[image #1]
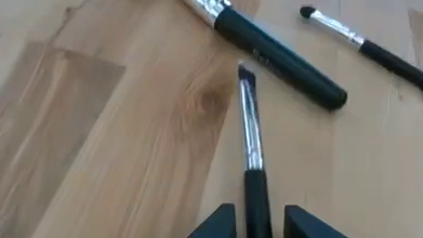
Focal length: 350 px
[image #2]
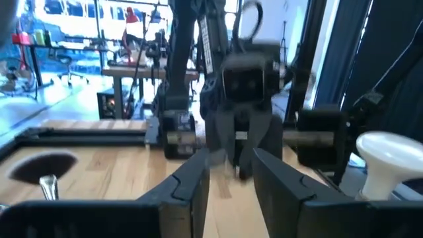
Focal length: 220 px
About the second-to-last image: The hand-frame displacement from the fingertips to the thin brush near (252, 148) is 0.2 cm left, 1.6 cm up and 2.5 cm forward.
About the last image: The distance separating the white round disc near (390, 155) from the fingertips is 28.4 cm.
